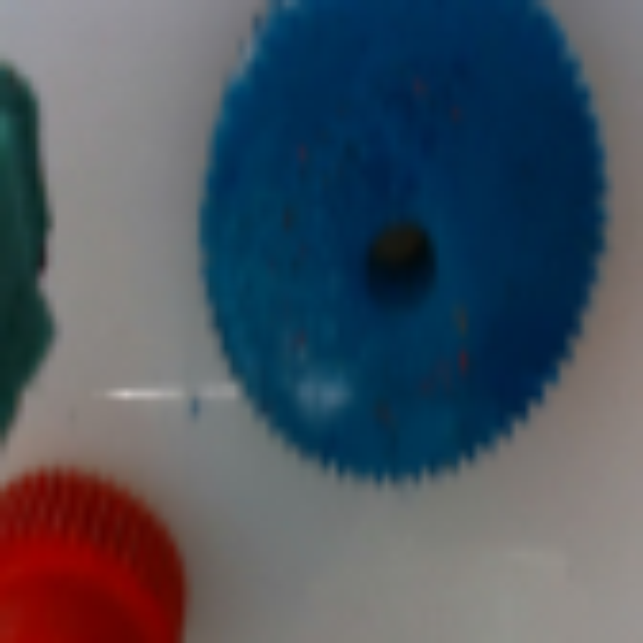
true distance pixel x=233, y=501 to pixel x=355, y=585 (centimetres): 10
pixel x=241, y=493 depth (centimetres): 33
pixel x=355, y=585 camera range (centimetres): 35
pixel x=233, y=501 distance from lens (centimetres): 34
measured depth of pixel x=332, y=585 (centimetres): 35
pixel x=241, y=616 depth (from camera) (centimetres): 37
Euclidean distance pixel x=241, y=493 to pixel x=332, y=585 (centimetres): 9
